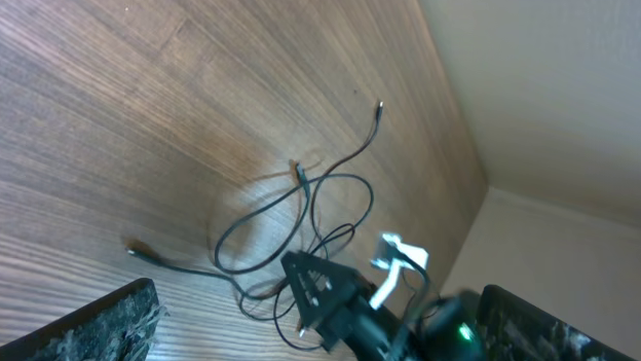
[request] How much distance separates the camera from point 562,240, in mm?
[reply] 871 millimetres.
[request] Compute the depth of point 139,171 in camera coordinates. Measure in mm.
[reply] 298 millimetres.
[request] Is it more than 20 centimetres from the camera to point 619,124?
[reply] Yes.
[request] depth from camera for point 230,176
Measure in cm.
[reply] 36.5 centimetres.
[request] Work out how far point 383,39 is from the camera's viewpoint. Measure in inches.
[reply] 18.8 inches.
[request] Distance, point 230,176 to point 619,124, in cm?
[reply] 63.0 centimetres.
